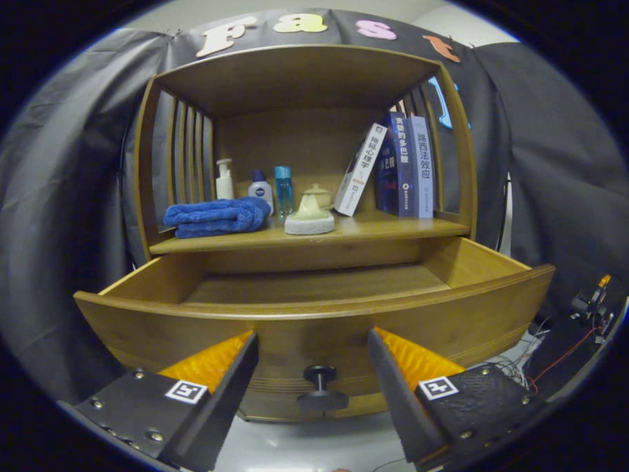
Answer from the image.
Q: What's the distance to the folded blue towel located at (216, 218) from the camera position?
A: 33.5 centimeters
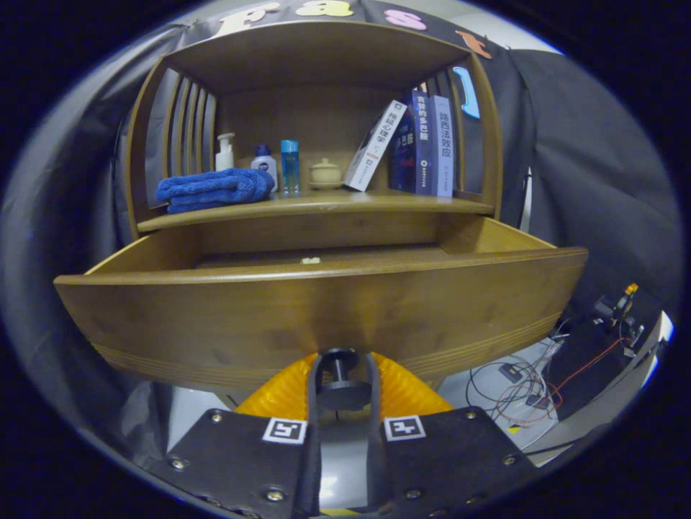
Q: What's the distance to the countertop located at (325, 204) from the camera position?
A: 26.9 centimeters
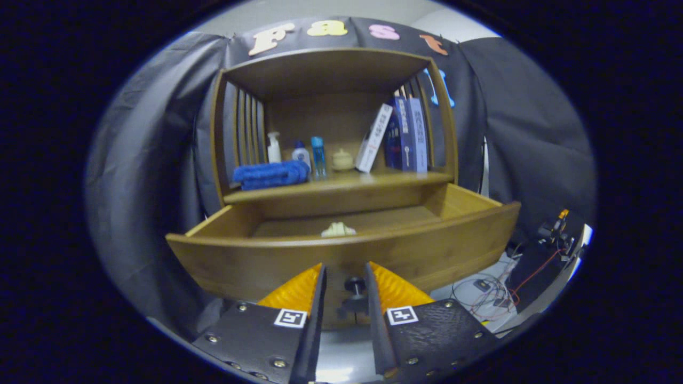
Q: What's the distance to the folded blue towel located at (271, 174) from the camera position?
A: 35.9 centimeters
